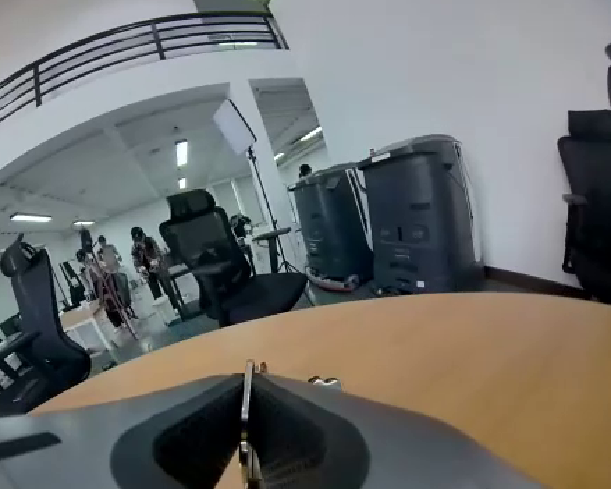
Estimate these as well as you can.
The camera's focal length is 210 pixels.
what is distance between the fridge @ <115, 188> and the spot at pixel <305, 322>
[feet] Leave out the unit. Fridge not found
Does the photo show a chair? Yes
